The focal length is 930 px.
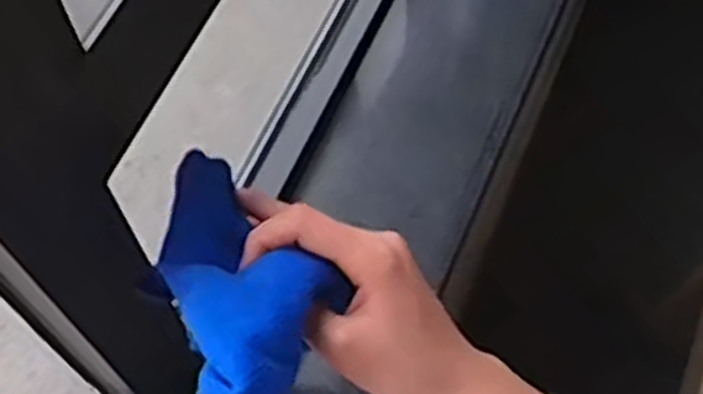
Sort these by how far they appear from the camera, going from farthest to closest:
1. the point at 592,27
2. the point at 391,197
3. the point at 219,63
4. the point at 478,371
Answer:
the point at 592,27, the point at 219,63, the point at 391,197, the point at 478,371

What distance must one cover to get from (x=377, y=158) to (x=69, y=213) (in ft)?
1.28

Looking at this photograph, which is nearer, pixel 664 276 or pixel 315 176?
pixel 315 176

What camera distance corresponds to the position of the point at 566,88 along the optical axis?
71.99 inches

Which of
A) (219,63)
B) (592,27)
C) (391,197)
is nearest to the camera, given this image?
(391,197)

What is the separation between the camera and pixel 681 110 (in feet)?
6.21

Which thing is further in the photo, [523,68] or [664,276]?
[664,276]

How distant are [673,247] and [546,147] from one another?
37.0 centimetres

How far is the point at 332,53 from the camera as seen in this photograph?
0.80 metres

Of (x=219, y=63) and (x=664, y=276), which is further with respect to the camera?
(x=664, y=276)

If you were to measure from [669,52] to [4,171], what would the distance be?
1683 millimetres

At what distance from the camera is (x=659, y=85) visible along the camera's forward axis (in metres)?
1.86

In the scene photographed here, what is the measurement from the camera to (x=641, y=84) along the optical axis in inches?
73.19

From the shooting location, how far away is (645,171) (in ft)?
6.25

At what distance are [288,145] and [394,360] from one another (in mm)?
344

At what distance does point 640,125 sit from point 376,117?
1.23m

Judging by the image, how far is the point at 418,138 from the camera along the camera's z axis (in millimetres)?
780

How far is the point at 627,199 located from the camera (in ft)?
6.27

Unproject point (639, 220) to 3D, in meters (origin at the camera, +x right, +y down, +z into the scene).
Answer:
(0.607, 0.050, 1.948)

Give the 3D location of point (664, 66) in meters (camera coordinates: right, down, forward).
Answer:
(0.624, -0.261, 1.850)

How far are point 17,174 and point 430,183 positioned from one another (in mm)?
446

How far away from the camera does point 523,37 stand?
33.11 inches

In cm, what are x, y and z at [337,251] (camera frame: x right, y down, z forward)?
(-0.7, 2.6, 44.4)
